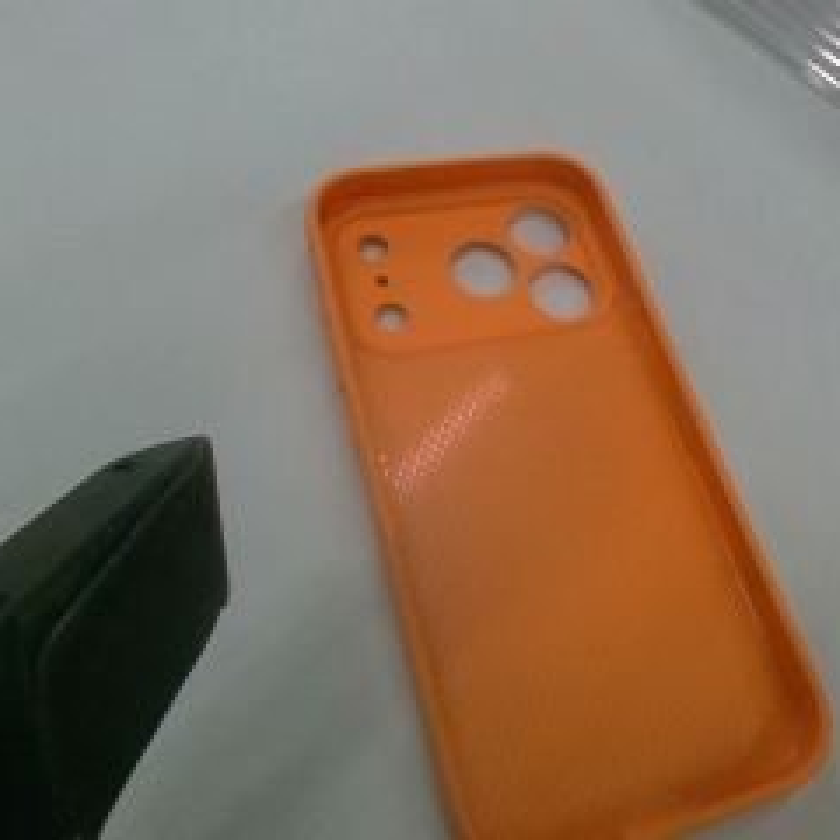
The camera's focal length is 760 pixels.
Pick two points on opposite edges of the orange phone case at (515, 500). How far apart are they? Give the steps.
Physical size ≈ 7.7 cm
Edge pixels: (383, 535), (712, 449)
Size in pixels = √((712 − 383)² + (535 − 449)²) = 340 px
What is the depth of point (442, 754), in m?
0.14
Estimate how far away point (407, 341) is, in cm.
17.8
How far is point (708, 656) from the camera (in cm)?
15.5
